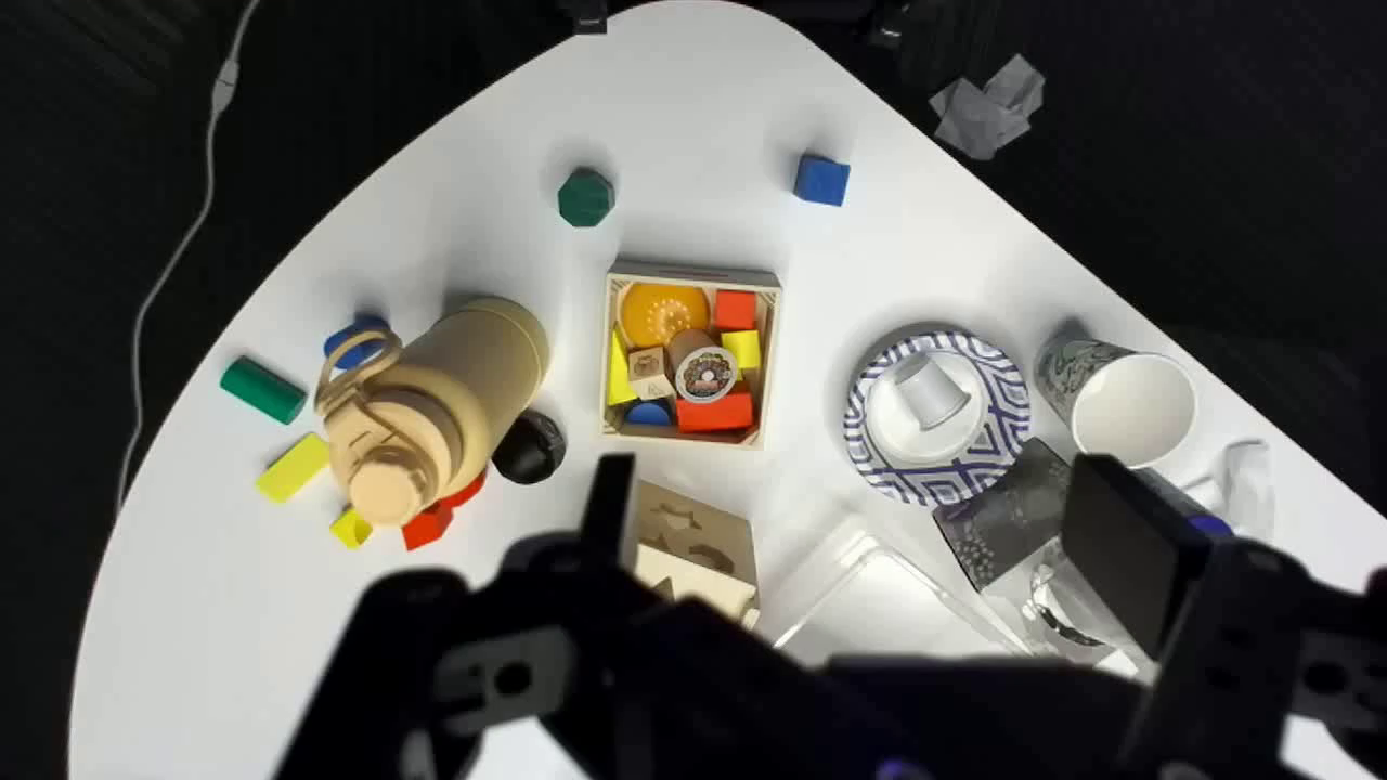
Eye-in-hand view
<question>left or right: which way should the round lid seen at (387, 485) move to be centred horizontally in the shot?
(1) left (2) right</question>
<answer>2</answer>
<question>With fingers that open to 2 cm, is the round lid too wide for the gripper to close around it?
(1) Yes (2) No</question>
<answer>1</answer>
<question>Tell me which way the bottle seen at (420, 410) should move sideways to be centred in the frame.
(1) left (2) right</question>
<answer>2</answer>
